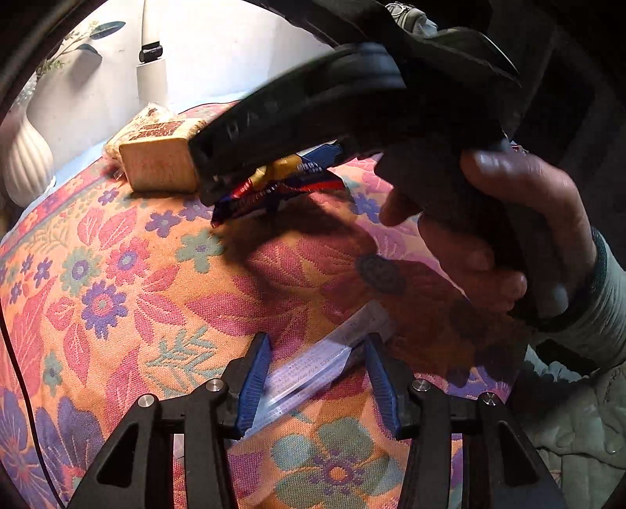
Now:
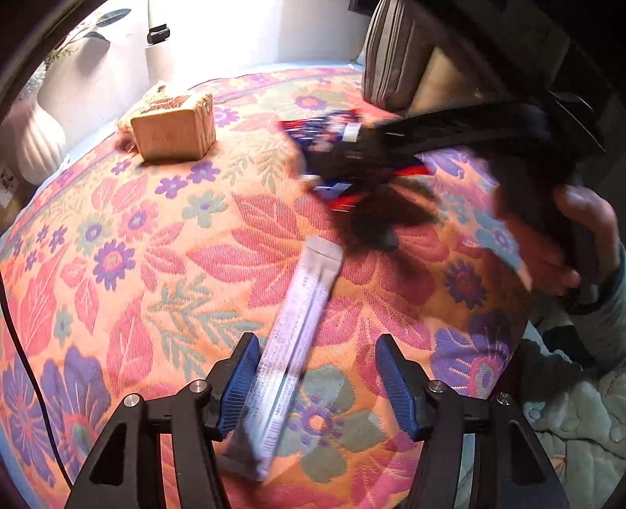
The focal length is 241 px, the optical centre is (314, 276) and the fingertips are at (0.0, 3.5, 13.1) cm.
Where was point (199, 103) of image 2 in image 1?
[192, 131]
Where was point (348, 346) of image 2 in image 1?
[365, 396]
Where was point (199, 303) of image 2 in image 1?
[202, 358]
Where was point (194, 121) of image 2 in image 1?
[187, 151]
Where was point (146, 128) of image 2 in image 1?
[135, 156]
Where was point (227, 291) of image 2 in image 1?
[232, 345]
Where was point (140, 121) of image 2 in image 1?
[129, 147]
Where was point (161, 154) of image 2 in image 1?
[151, 186]
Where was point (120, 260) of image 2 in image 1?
[111, 305]
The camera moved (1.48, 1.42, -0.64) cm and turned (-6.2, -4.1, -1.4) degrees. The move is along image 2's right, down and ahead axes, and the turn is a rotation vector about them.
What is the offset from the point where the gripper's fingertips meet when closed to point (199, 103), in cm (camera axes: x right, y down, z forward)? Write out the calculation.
Match in image 1: (192, 131)
Lens distortion: too large to triangulate
Depth: about 14.4 cm
Right of the camera: about -9.5 cm
Down from the camera: about -14.3 cm
Offset = (right, down, depth) - fingertips = (-9.5, -14.3, 14.4) - (0.0, 3.5, 13.1) = (-9.5, -17.8, 1.3) cm
Would closing now pinch that exact spot? no
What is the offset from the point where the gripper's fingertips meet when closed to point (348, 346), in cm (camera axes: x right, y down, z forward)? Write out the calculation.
Match in image 1: (365, 396)
Lens distortion: too large to triangulate
Depth: about 12.6 cm
Right of the camera = (x - centre x) * depth / focal length = (348 - 314) * 12.6 / 241 = 1.8 cm
Down from the camera = (y - centre y) * depth / focal length = (346 - 276) * 12.6 / 241 = 3.7 cm
Offset = (right, down, depth) - fingertips = (1.8, 3.7, 12.6) - (0.0, 3.5, 13.1) = (1.8, 0.2, -0.5) cm
Would closing now pinch that exact spot? yes
